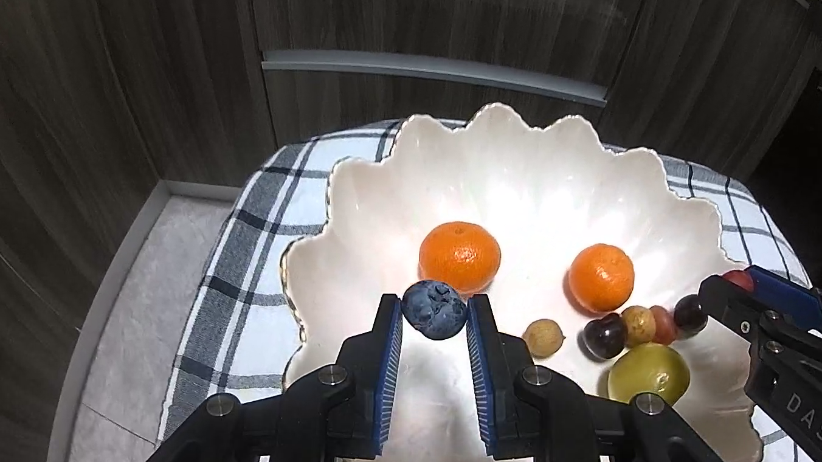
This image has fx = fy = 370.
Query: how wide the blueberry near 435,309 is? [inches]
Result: 0.9
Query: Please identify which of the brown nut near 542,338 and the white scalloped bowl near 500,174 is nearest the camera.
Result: brown nut
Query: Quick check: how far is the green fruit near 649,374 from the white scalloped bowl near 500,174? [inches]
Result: 6.5
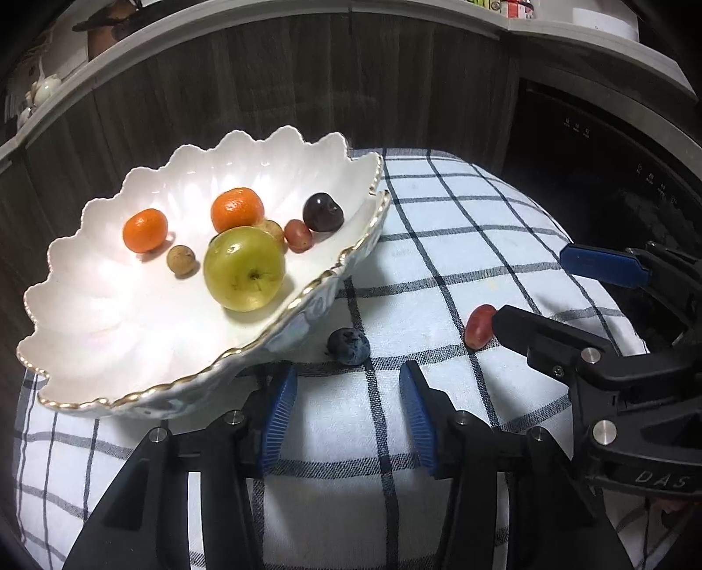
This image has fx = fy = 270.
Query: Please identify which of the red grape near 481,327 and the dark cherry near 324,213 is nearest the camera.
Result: red grape
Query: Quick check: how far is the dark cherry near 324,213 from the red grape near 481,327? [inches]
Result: 4.7
